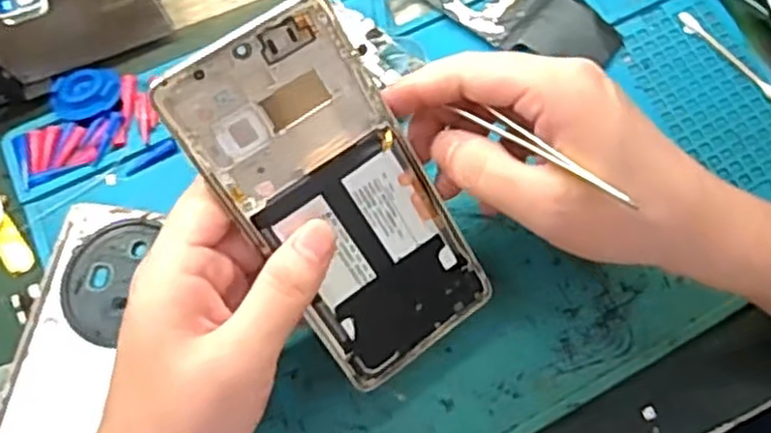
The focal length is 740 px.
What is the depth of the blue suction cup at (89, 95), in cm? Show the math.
Endpoints: (48, 95), (121, 95)
Physical size: about 3.7 cm
Size in pixels = 121 - 48 = 73 px
Distance = focal length * physical size / size in pixels = 740 * 3.7 / 73 = 37.5 cm
